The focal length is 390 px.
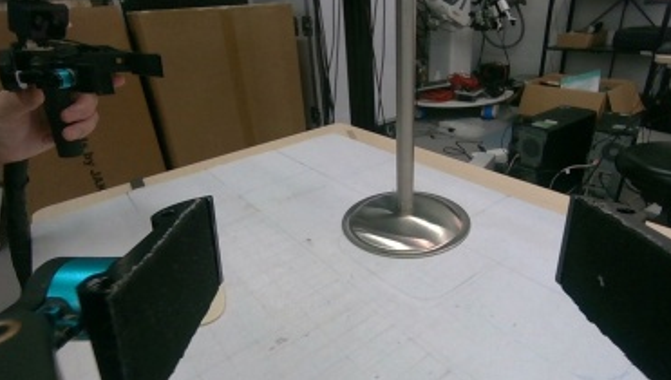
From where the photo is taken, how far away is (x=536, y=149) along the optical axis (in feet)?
5.406

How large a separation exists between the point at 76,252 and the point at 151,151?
1.594 metres

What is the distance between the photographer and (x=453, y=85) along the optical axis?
3.186 m

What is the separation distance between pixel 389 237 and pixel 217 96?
1726 mm

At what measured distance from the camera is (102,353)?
0.192 feet

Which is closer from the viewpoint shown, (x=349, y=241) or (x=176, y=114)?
(x=349, y=241)

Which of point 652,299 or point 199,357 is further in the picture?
point 199,357

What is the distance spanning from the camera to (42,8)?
364 mm

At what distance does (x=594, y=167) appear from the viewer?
166.4cm

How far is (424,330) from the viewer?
307 millimetres

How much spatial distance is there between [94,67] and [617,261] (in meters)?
0.417

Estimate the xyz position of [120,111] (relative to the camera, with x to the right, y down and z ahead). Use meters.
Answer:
(-0.975, -0.356, 1.812)

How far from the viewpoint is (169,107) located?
183.8 cm

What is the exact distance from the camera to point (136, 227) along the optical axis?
51.3cm

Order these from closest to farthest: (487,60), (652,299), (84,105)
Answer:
(652,299), (84,105), (487,60)

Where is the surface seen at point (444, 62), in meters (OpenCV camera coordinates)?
(0.906, -1.061, 3.267)

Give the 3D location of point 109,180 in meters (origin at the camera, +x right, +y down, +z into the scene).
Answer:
(-1.055, -0.045, 1.861)

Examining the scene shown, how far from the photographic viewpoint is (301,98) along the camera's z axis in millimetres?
2204

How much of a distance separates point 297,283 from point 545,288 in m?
0.224

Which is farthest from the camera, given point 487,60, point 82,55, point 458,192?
point 487,60

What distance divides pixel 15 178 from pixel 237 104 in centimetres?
164.7

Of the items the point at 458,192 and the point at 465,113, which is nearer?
the point at 458,192

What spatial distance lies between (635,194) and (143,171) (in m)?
2.246
